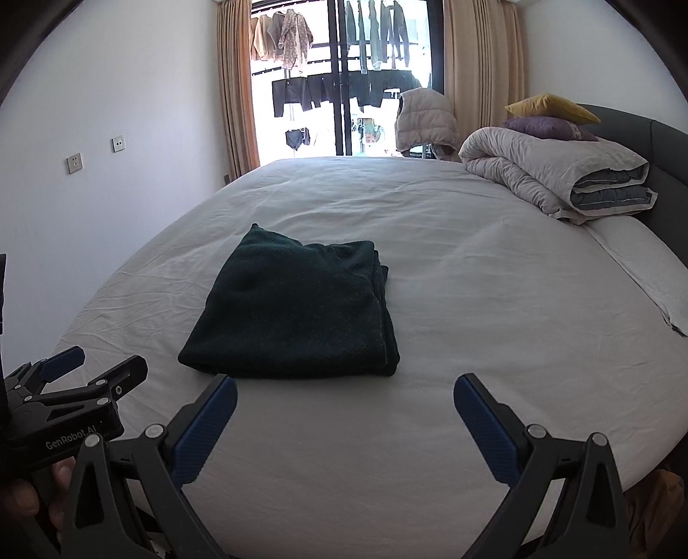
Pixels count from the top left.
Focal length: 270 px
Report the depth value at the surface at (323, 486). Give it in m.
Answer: about 0.176 m
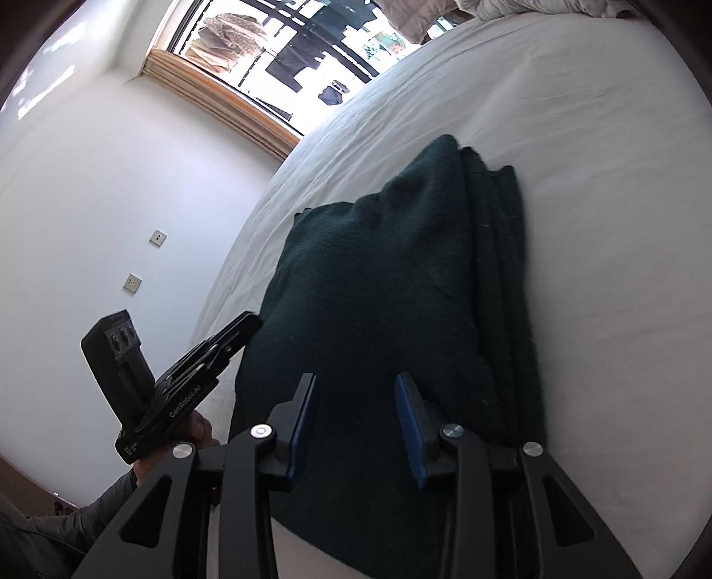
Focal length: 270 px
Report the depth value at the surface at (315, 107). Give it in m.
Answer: about 2.807 m
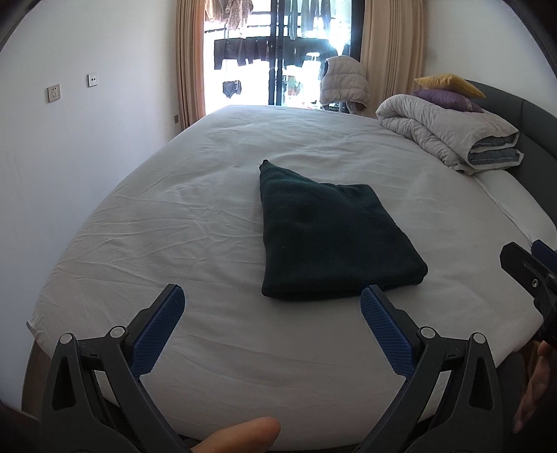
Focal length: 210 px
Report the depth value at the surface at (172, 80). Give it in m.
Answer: about 1.735 m
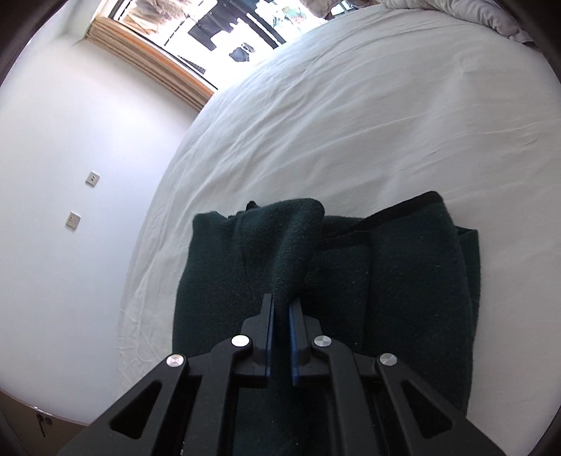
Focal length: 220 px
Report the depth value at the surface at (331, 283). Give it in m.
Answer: about 0.144 m
